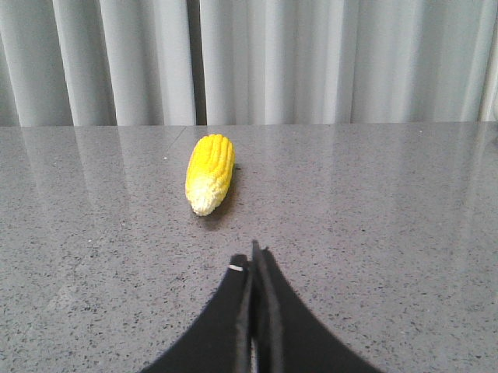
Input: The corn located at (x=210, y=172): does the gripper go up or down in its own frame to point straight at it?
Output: Down
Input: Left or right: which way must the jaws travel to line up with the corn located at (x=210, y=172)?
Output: Left
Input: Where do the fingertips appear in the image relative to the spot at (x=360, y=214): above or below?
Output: Below
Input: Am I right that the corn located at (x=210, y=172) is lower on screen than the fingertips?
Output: No
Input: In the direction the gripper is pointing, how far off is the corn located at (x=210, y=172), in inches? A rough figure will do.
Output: 10 in
